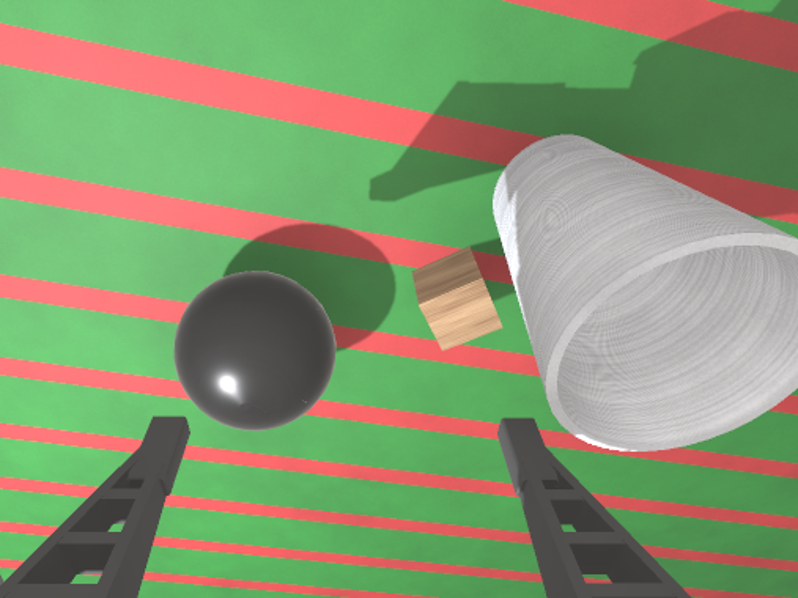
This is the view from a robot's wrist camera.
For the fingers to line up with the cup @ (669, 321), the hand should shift 114 mm to the right.
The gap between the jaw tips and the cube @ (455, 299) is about 95 mm.
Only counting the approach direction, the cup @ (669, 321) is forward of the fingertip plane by 39 mm.
